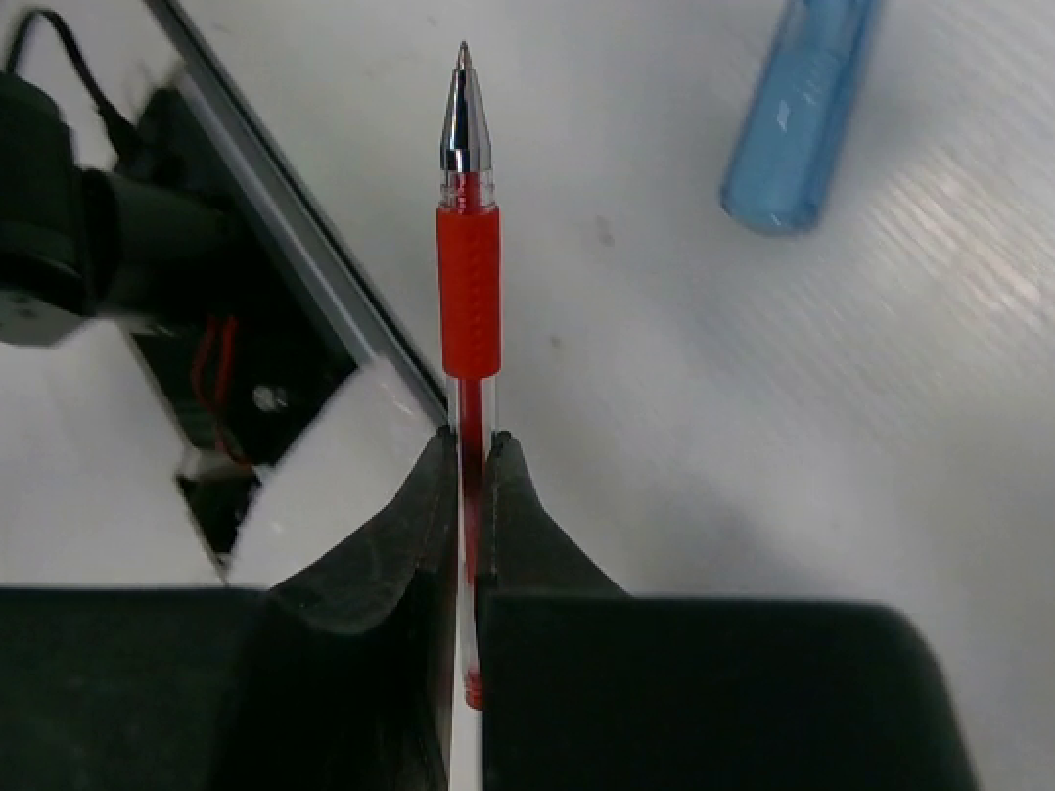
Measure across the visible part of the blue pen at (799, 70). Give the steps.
True size: about 2.5 cm
Endpoints: (768, 60), (857, 90)
Size in the image = sqrt((857 - 768)^2 + (90 - 60)^2) = 94 px
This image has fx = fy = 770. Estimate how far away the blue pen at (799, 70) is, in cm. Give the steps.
Depth = focal length * true size / size in the image = 770 * 2.5 / 94 = 20.5 cm
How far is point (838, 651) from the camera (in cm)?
3.2
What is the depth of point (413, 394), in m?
0.29
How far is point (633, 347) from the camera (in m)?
0.25
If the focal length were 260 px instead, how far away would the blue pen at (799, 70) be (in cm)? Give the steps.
Depth = focal length * true size / size in the image = 260 * 2.5 / 94 = 6.9 cm
